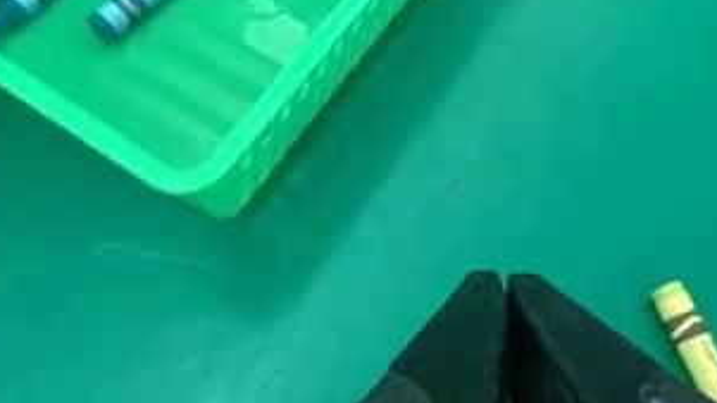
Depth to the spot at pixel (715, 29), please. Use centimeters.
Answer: 23.2 centimeters
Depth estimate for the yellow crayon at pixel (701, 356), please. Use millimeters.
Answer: 188 millimeters
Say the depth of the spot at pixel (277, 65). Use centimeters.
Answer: 21.7 centimeters
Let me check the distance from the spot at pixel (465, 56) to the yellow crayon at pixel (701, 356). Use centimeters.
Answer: 10.5 centimeters
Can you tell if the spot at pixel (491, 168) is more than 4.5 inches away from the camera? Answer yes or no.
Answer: yes
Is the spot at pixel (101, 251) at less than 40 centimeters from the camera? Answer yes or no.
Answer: yes
